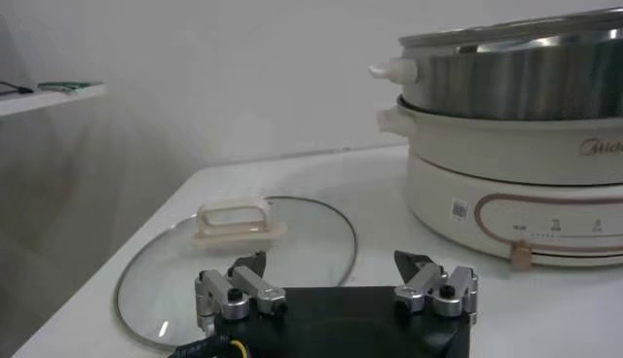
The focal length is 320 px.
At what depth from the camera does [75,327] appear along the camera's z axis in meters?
0.320

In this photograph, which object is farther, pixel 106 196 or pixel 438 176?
pixel 106 196

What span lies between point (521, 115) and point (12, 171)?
3.339 ft

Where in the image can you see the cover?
(302, 238)

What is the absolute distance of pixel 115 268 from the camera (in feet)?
1.339

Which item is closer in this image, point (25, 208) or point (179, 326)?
point (179, 326)

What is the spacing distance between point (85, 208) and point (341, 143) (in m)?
0.652

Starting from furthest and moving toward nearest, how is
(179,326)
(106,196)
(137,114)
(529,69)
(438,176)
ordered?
(106,196) > (137,114) > (438,176) > (179,326) > (529,69)

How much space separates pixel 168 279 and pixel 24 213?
0.707 m

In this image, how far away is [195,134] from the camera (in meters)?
0.709

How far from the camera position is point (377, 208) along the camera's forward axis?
1.513 ft

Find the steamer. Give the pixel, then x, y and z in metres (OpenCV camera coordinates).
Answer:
(526, 67), at (0.162, -0.088, 0.242)

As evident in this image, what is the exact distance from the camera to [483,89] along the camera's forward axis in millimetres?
269

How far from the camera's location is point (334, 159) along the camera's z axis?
67.7 centimetres

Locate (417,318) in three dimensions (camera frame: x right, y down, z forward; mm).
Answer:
(44, 59, 138)

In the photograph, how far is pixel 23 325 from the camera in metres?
0.948

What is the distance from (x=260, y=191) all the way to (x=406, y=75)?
333mm

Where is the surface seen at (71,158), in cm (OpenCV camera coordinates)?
(-56.6, -5.6, 73.7)

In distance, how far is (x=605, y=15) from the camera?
0.695 ft
